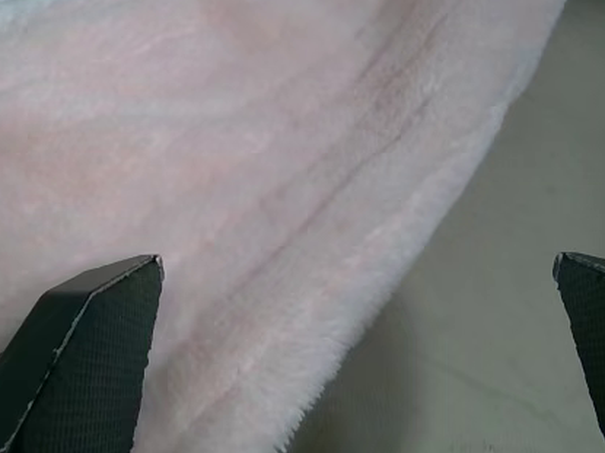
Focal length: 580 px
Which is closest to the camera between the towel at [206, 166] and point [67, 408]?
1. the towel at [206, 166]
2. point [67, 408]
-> 2
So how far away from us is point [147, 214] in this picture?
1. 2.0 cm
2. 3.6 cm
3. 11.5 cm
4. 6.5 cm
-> 3
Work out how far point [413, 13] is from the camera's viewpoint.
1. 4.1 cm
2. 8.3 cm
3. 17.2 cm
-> 3
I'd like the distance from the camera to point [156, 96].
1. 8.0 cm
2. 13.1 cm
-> 2
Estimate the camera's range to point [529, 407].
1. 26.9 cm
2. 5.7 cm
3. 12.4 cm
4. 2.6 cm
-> 3
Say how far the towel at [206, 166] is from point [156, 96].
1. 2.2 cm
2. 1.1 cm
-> 1
